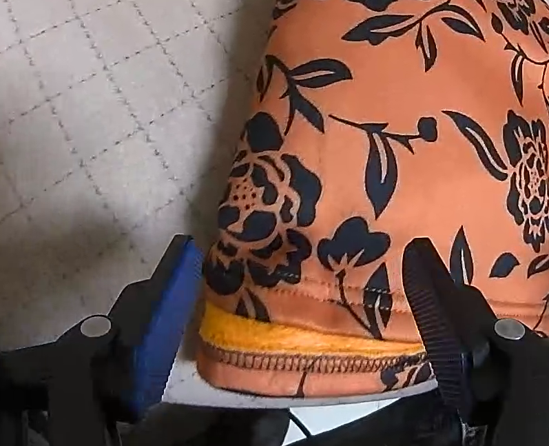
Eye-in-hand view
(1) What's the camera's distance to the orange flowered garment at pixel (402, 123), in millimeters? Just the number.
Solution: 168
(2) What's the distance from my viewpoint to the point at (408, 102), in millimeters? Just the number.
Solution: 170
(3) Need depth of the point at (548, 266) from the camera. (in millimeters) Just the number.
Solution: 214
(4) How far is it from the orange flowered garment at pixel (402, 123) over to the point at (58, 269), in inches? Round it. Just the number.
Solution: 6
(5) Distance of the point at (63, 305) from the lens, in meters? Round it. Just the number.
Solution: 0.16
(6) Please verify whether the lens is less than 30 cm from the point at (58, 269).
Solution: Yep
